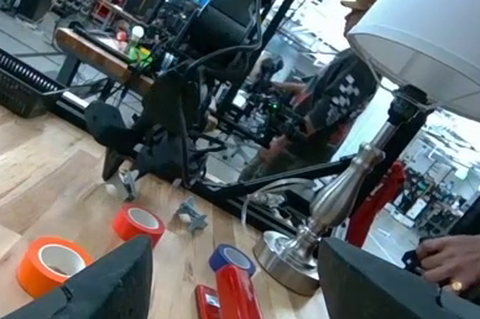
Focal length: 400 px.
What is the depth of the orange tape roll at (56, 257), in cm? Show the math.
Physical size ≈ 5.9 cm
Opposite edges: (18, 282), (74, 243)
Size in pixels = √((74 - 18)² + (282 - 243)²) = 68 px
Depth = focal length × physical size / size in pixels = 400 × 5.9 / 68 = 34.7 cm
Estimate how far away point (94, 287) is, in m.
0.074
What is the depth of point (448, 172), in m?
4.176
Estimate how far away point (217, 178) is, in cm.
86.5
